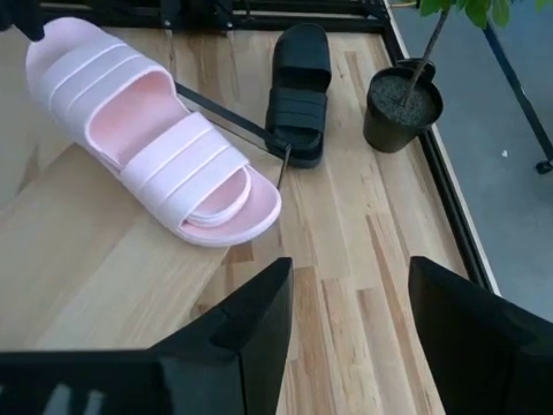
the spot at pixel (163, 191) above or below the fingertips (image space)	above
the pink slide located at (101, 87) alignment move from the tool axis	left 19.6 centimeters, up 4.1 centimeters
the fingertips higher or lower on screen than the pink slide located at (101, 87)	lower
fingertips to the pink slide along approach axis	23.3 centimeters
